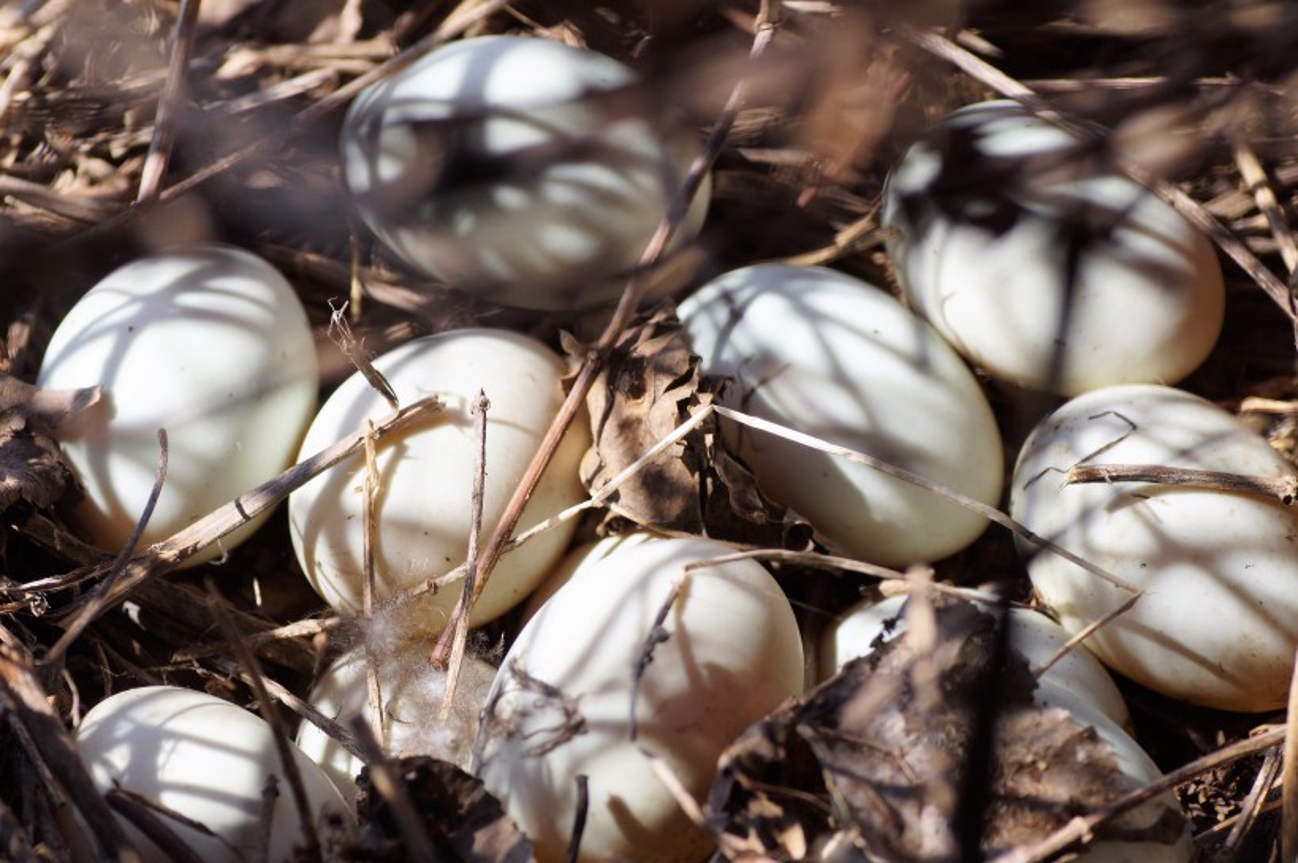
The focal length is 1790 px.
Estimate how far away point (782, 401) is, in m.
0.282
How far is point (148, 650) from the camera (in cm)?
29.6
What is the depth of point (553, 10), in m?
0.327
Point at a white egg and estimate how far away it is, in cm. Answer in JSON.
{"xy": [516, 170], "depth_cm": 28.7}
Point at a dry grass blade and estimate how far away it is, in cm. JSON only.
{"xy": [926, 485], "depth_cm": 26.8}
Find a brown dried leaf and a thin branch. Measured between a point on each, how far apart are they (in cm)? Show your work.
Brown dried leaf: at (679, 469), depth ≈ 27.7 cm
Thin branch: at (235, 515), depth ≈ 27.7 cm
Gap across the image ≈ 6.9 cm
Depth gap = 27.7 − 27.7 = 0.0 cm
Distance = √(gap across the image² + depth gap²) = √(6.9² + 0.0²) = 6.9 cm
